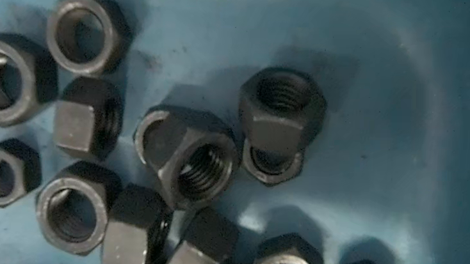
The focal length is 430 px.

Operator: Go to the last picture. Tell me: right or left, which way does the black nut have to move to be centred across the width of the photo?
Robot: Right.
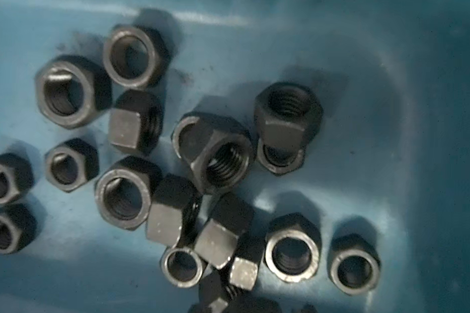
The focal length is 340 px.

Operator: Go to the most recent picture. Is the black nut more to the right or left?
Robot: Left.
